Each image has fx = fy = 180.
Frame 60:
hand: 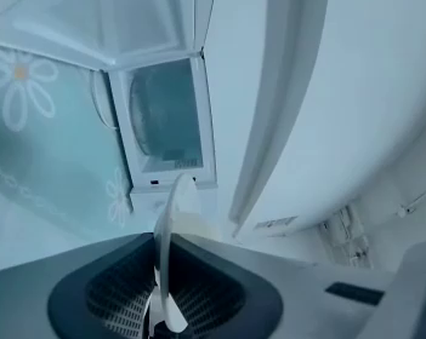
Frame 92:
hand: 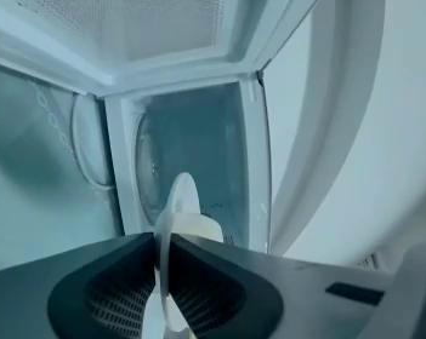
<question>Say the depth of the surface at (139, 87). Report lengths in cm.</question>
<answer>23.0</answer>
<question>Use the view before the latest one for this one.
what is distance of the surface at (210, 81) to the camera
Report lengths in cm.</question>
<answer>81.2</answer>
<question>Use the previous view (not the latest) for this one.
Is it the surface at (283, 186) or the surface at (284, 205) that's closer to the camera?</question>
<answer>surface at (283, 186)</answer>
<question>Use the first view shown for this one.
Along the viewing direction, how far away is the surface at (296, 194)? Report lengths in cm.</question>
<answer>178.8</answer>
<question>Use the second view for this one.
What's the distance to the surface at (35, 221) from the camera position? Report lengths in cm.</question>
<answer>12.8</answer>
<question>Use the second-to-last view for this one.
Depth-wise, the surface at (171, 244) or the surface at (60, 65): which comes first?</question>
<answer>surface at (171, 244)</answer>
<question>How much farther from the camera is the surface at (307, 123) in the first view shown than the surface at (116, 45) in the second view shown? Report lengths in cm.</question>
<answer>83.4</answer>
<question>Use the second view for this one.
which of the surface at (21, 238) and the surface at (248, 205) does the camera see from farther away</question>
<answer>surface at (248, 205)</answer>
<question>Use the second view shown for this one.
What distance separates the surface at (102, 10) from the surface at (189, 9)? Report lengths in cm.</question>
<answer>6.5</answer>
